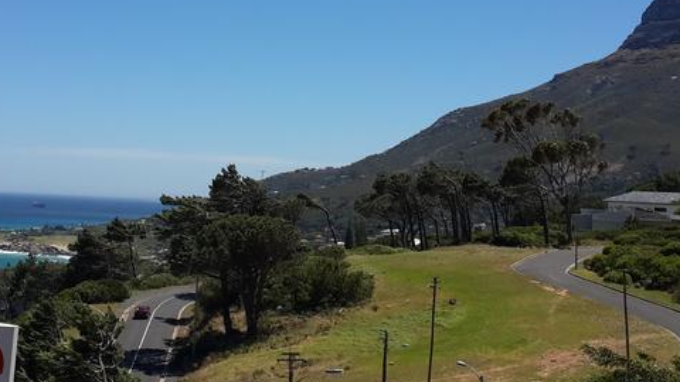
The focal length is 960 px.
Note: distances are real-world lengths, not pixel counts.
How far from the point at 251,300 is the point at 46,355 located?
30.5 m

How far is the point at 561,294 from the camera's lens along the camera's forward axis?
6025cm

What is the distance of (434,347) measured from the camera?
56928 millimetres

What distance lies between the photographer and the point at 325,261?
7165cm

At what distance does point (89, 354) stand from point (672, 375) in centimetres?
2278

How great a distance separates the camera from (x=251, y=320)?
65544mm

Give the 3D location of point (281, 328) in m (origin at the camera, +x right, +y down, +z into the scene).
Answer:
(-4.03, 9.31, 65.66)

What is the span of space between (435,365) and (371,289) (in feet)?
59.0

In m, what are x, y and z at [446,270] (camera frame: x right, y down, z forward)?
(7.85, 5.86, 71.96)

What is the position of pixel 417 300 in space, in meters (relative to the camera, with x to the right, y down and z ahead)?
(5.21, 7.44, 66.48)

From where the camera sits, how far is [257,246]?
64.1 metres

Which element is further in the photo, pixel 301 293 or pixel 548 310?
pixel 301 293

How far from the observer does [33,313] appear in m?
39.8

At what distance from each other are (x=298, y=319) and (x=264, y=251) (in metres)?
5.77

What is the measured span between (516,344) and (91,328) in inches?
1006

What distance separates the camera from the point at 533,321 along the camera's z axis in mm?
55865

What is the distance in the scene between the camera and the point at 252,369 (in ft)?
186

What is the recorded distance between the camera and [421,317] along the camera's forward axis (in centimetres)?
6250

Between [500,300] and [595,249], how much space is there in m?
21.7

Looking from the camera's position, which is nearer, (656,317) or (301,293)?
(656,317)
